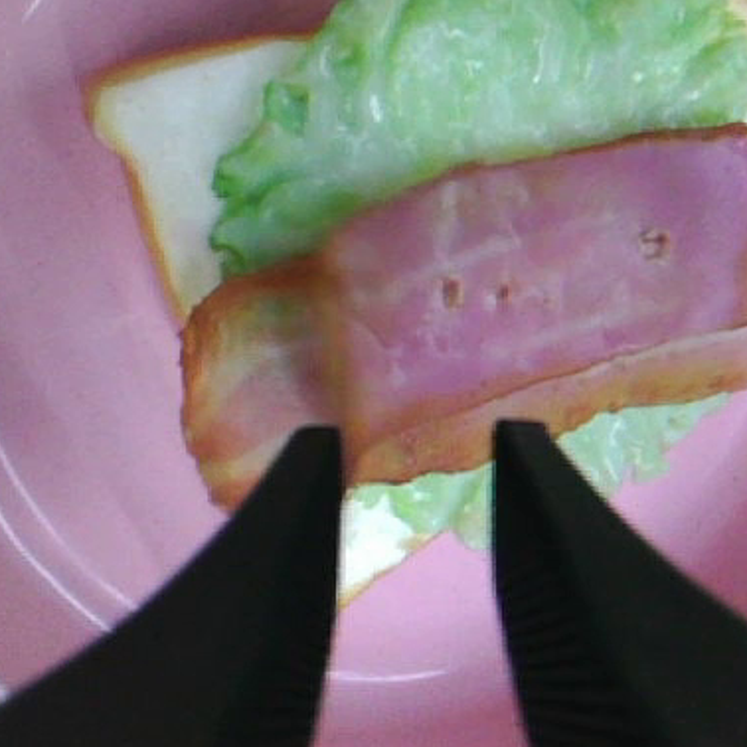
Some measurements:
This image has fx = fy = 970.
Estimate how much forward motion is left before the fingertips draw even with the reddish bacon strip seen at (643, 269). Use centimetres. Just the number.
7.1

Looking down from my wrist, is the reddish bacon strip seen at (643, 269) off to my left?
no

